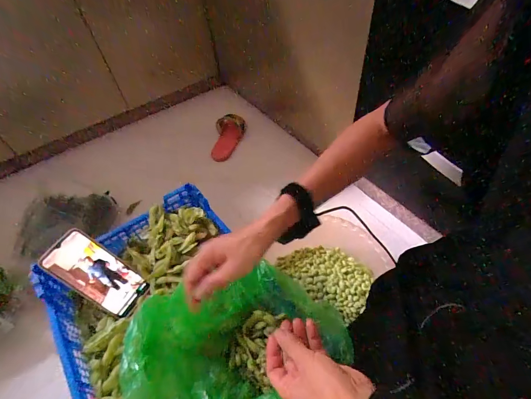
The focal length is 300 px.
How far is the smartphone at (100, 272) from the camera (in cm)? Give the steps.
Edge pixels: (53, 244), (135, 302)
Actual size across the line of sight: about 17.0 cm
Size in the image = sqrt((135 - 53)^2 + (302 - 244)^2) = 100 px
Distance = focal length * actual size / size in the image = 300 * 17.0 / 100 = 51.0 cm
